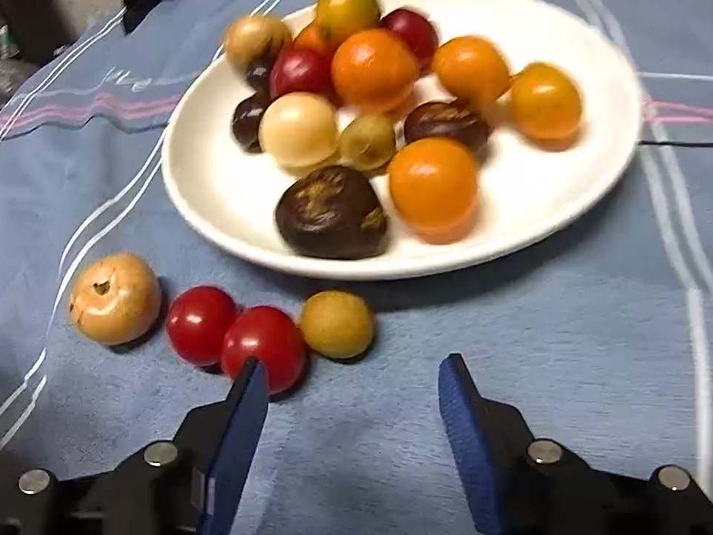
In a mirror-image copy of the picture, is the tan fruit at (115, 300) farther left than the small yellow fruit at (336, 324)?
no
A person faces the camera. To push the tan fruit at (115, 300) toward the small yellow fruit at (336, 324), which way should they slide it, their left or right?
left
